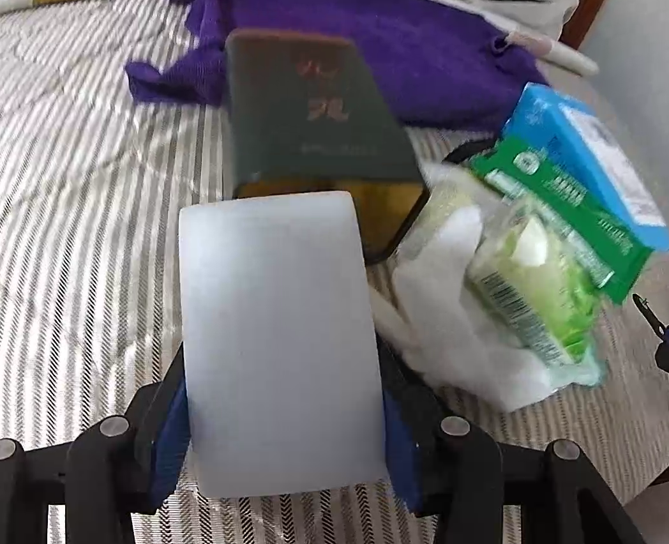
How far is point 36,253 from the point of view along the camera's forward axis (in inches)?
6.00

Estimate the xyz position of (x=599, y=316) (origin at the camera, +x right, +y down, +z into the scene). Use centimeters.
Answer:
(19.3, 3.4, 23.5)

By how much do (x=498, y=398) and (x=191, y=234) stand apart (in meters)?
0.137

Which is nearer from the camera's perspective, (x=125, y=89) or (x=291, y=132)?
(x=291, y=132)

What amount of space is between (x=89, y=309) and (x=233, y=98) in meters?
0.114

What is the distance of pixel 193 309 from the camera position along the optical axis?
3.92 inches

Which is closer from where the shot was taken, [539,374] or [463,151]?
[539,374]

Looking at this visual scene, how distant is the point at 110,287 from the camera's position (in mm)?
158

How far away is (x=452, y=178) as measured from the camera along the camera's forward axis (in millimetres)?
198

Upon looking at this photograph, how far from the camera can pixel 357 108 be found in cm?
16.3

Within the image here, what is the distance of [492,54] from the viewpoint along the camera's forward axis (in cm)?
37.9

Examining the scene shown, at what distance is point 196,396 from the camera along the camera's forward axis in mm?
95

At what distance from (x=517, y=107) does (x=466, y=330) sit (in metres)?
0.222

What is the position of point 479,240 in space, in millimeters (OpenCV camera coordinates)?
(72, -15, 183)

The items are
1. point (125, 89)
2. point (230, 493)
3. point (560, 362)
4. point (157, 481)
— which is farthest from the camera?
point (125, 89)

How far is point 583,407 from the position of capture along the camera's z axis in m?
0.195

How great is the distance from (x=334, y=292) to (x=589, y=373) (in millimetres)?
183

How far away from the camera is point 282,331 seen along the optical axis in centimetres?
10.2

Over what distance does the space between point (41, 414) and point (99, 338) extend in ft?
0.145

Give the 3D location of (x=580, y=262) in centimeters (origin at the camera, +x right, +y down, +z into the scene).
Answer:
(13.9, -0.4, 18.9)

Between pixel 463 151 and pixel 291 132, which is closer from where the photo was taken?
pixel 291 132

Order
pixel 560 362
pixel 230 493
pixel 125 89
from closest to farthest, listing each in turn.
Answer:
pixel 230 493 → pixel 560 362 → pixel 125 89
